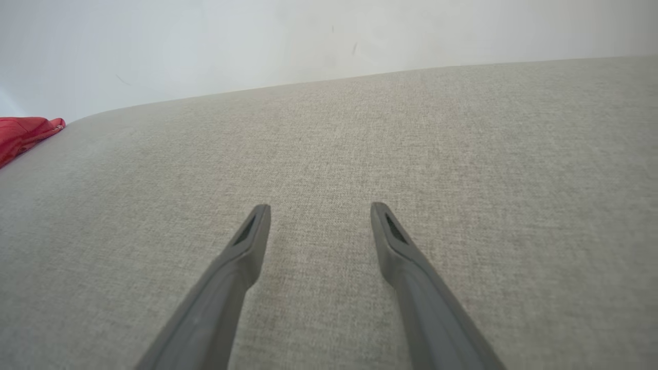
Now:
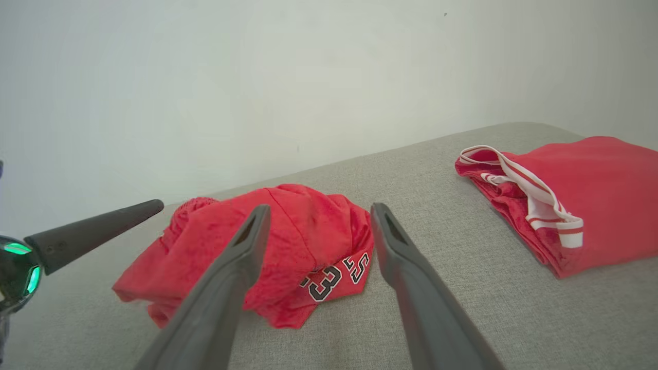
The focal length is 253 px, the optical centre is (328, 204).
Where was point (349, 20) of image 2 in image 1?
out of view
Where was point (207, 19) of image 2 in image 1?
out of view
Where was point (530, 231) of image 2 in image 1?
out of view
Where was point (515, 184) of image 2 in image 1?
out of view
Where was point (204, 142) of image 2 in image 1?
[225, 14]
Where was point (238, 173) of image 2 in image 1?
[267, 70]
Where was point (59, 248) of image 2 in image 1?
moved
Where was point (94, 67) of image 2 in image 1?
out of view
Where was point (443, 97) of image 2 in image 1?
out of view
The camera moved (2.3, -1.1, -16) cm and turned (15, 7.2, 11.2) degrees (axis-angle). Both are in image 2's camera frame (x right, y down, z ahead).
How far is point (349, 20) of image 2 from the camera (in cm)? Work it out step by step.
In image 1: out of view, so can't triangulate
Depth by eye ~ 49.8 cm
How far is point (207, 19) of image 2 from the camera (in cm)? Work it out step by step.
In image 1: out of view, so can't triangulate
Depth by eye ~ 50.8 cm
